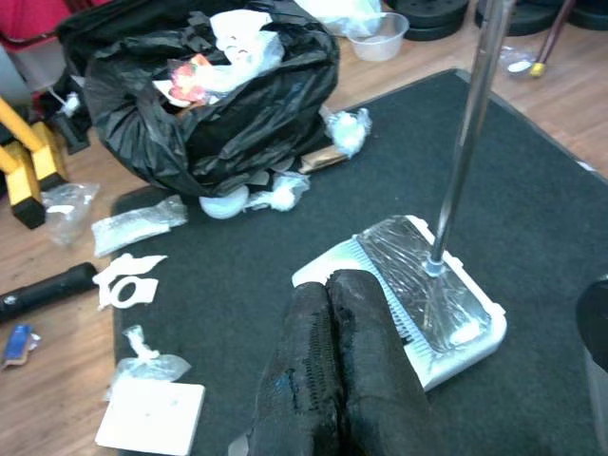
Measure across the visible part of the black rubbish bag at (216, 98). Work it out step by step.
Actual span ≈ 46.7 cm
Edge pixels: (85, 98), (326, 98)
Span in pixels = 326 - 85 = 241 px
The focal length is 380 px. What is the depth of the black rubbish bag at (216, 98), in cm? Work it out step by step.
Distance = focal length · actual span / span in pixels = 380 · 46.7 / 241 = 73.6 cm
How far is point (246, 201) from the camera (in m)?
0.80
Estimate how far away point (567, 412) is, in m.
0.52
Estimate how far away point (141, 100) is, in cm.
70.8
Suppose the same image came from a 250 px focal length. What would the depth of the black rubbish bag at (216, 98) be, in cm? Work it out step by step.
Distance = focal length · actual span / span in pixels = 250 · 46.7 / 241 = 48.4 cm
